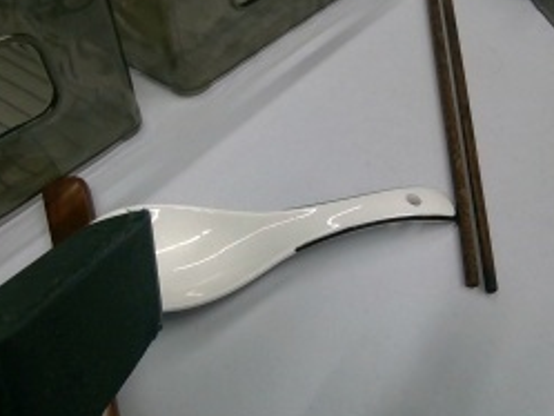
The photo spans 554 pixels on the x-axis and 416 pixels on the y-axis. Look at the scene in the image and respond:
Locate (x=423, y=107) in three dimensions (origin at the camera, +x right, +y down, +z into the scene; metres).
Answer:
(0.074, -0.050, 0.234)

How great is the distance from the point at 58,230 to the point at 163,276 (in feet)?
0.169

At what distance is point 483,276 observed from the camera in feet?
0.559

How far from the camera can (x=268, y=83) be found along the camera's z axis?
24.8 centimetres

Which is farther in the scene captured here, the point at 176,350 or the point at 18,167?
the point at 18,167

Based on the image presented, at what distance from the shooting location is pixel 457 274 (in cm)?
17.3

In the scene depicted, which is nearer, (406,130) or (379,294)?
(379,294)

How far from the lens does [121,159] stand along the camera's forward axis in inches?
8.52

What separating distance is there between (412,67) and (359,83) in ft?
0.113

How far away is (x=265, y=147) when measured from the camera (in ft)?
0.717

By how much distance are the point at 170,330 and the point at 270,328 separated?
0.032 m

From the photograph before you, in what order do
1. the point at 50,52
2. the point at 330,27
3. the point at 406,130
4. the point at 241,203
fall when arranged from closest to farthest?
the point at 50,52
the point at 241,203
the point at 406,130
the point at 330,27

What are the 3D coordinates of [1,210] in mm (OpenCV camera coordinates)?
(-99, 1, 191)

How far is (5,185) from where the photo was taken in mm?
188

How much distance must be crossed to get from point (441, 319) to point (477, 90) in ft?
0.454

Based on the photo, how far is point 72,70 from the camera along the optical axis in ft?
0.605

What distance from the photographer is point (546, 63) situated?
0.843 ft

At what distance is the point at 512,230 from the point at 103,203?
0.164 m

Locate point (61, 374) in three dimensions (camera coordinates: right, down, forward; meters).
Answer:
(-0.027, 0.021, 0.067)

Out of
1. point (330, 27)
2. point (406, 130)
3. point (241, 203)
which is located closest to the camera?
point (241, 203)

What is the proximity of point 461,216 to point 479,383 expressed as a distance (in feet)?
0.217

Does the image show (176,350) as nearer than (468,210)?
Yes

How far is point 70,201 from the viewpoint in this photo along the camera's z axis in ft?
0.634
